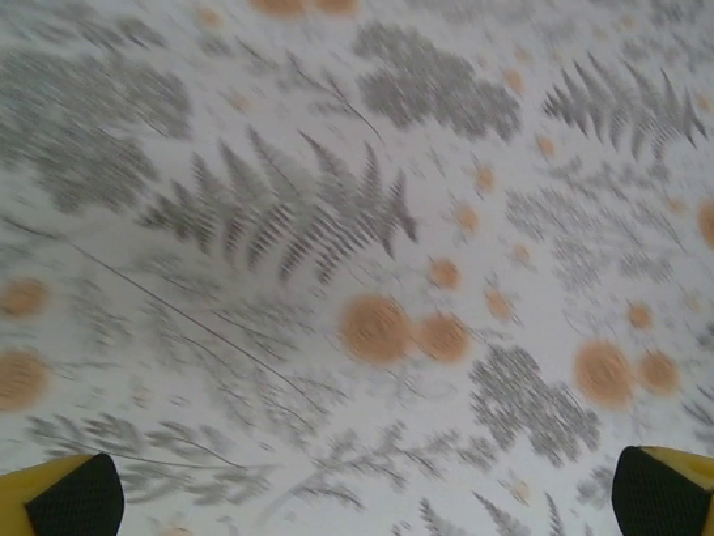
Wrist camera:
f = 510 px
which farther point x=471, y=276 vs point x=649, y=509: Point x=471, y=276.
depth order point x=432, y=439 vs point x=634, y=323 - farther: Point x=634, y=323.
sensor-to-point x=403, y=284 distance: 12in.
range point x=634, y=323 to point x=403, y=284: 6in.
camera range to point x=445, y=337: 11in.
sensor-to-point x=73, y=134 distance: 11in.
